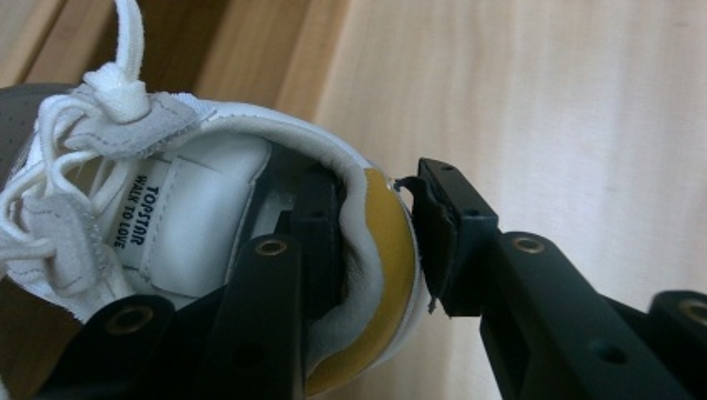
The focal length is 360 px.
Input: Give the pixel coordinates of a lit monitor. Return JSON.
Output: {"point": null}
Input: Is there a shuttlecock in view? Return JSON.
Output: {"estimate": false}
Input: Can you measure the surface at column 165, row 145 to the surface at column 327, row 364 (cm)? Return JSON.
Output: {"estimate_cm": 7.3}
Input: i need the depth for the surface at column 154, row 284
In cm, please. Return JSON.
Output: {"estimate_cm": 10.4}
